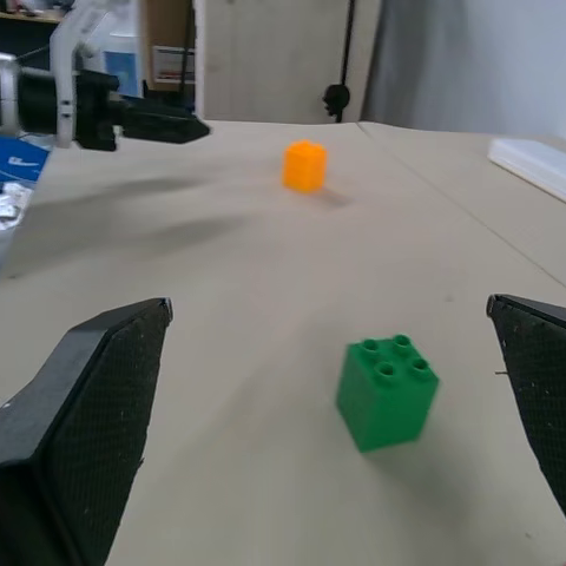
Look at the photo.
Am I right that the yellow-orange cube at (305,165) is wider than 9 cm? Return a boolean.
False
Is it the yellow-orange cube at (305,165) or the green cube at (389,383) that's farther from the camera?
yellow-orange cube
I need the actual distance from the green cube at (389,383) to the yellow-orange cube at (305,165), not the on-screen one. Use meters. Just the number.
0.294
